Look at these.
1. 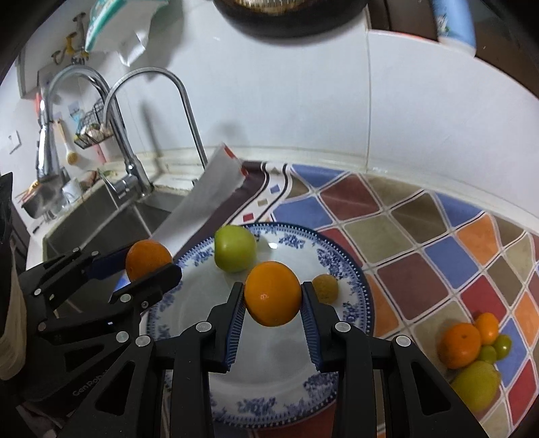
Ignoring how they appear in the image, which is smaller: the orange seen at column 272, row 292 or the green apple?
orange

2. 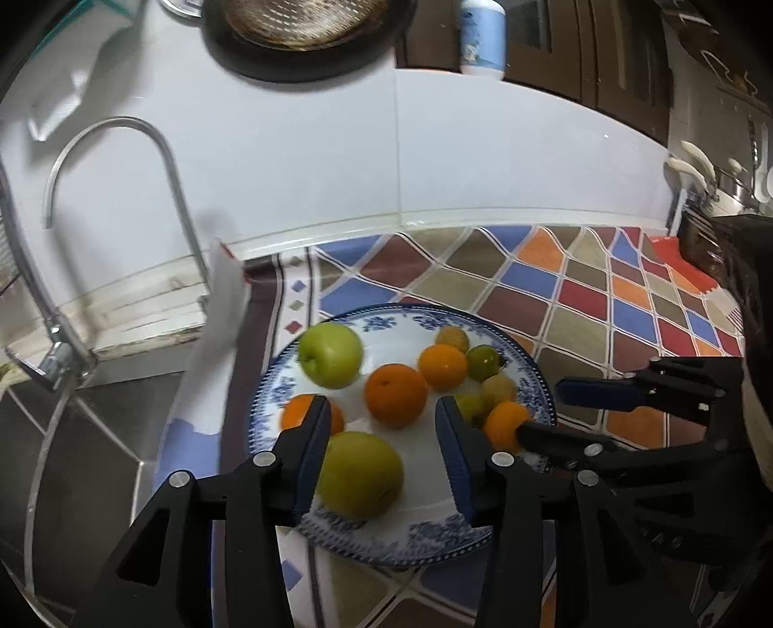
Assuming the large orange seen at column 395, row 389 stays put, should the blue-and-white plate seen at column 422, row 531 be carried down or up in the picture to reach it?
up

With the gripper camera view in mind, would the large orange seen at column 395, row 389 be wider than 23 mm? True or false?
True

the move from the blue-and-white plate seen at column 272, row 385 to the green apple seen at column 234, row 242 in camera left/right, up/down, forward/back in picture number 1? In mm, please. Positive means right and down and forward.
[-36, -108, 70]

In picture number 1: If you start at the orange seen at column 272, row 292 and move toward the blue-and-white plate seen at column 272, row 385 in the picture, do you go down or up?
down

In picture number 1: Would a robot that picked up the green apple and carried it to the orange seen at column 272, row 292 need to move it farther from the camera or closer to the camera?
closer

